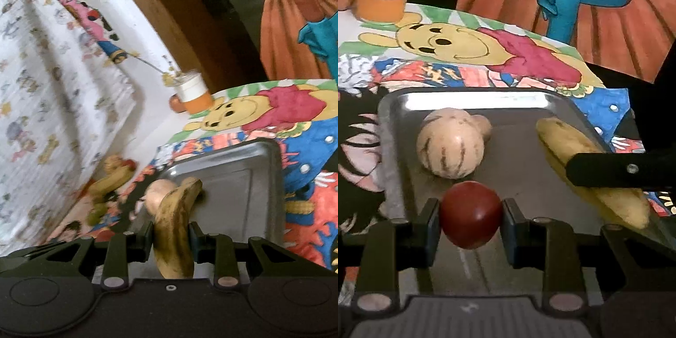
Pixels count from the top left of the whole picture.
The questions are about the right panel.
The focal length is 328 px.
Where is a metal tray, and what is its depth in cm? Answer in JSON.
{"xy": [396, 158], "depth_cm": 23.6}
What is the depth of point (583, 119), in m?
0.317
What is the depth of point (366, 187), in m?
0.218
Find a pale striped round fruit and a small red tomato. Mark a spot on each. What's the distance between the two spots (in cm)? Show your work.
Pale striped round fruit: pixel (447, 143), depth ≈ 22.3 cm
Small red tomato: pixel (470, 213), depth ≈ 13.1 cm
Difference in the image plane ≈ 2.9 cm
Depth difference = 22.3 − 13.1 = 9.2 cm
Straight-line distance = √(difference in the image plane² + depth difference²) = √(2.9² + 9.2²) = 9.6 cm
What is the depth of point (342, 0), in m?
0.474
